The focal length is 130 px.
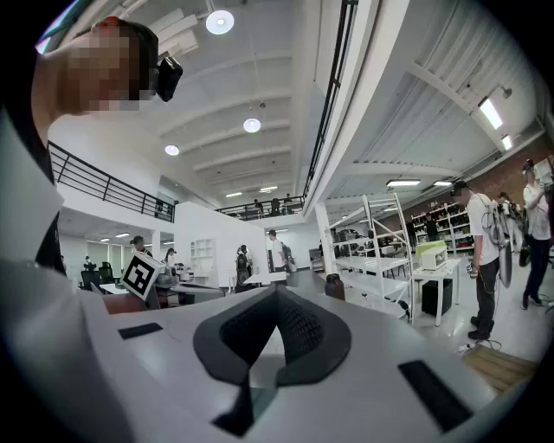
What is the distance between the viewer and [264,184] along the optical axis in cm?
886.9

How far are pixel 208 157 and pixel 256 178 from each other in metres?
3.185

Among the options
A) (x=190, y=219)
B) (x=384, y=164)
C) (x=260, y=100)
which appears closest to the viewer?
(x=384, y=164)

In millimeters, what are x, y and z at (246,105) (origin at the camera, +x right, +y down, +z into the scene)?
(-1144, -4198, 3720)

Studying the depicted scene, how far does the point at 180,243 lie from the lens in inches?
176.45

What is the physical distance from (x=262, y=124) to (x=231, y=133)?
4.582 ft

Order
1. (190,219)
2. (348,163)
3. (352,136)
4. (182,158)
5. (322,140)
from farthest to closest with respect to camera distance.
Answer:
(182,158) → (190,219) → (322,140) → (348,163) → (352,136)

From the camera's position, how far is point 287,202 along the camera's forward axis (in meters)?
6.465

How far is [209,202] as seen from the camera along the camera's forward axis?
26.610 feet

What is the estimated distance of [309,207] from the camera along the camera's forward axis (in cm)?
458.2

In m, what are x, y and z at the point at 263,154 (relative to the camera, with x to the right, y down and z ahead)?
(-0.738, -3.466, 6.190)

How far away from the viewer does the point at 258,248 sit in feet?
14.650

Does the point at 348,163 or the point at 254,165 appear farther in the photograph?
the point at 254,165

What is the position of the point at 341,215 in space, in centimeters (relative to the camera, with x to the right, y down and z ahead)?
(288.8, -34.4, 562.1)

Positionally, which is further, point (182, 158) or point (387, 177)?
point (182, 158)

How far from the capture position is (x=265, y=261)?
4.350 metres

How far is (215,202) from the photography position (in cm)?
863.6

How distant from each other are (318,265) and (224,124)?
756.2 centimetres

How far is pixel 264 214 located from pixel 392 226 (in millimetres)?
6806

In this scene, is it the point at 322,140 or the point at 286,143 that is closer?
the point at 322,140

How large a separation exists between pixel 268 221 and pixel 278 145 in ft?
12.373

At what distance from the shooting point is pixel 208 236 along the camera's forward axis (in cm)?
453.7

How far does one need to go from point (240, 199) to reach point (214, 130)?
17.360ft
